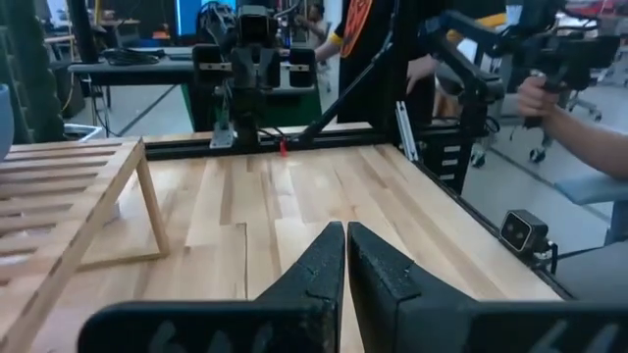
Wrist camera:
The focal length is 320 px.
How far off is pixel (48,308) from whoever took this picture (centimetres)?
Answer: about 17.0 centimetres
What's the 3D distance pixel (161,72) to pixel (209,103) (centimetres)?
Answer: about 17.3 centimetres
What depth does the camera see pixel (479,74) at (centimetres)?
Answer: about 76.4 centimetres
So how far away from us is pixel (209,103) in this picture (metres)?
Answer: about 1.076 metres
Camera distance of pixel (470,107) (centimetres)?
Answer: about 81.2 centimetres
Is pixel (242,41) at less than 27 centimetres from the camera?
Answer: no
